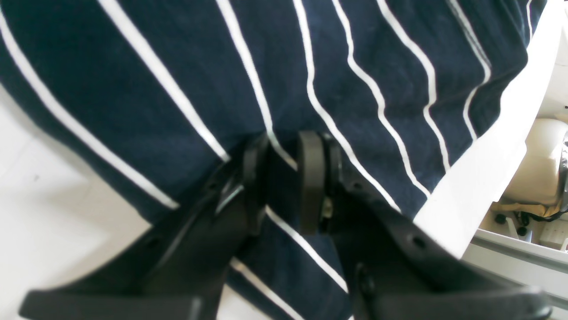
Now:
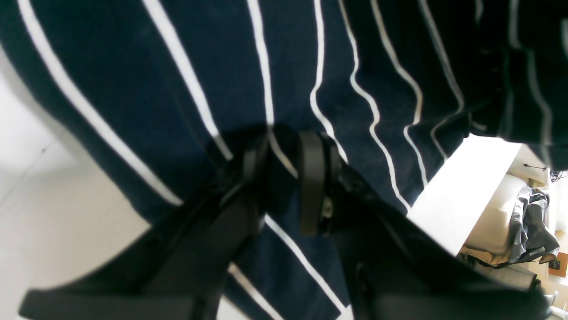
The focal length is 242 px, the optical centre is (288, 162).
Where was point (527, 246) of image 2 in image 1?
out of view
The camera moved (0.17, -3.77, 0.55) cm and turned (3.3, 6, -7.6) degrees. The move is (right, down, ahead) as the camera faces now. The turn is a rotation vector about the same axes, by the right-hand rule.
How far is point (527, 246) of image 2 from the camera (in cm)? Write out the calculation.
Same point in image 1: out of view, so can't triangulate
Estimated depth ≈ 93.5 cm
